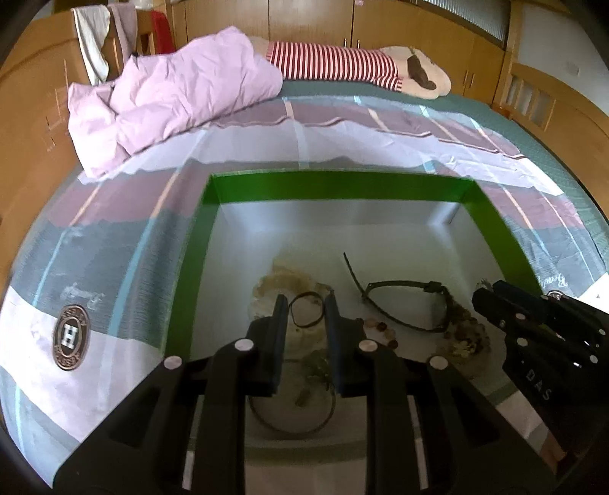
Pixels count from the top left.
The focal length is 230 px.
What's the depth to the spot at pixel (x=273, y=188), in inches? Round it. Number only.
8
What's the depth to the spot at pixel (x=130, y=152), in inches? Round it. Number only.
14
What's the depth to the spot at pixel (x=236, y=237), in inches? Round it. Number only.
9
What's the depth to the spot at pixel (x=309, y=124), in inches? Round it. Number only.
17
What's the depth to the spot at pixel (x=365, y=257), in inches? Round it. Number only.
9
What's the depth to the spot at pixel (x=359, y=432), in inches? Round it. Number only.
5
